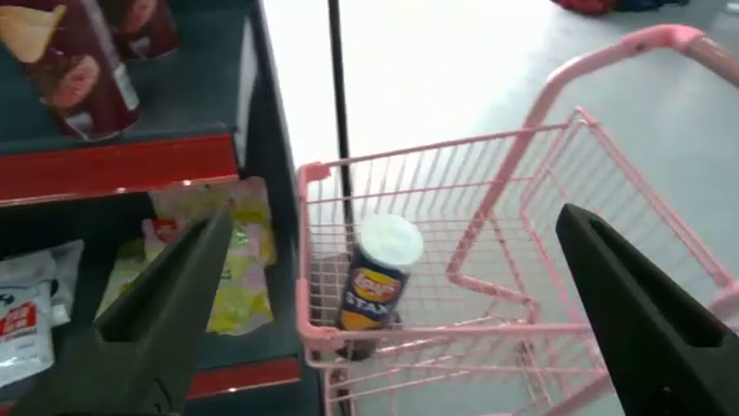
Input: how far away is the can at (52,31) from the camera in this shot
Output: Its depth is about 29.0cm.
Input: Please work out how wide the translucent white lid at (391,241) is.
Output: Best guess: 6.4cm.
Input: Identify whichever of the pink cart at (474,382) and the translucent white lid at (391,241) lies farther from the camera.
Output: The pink cart is farther.
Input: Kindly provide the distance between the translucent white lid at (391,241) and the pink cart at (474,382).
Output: Looks like 86.5cm.
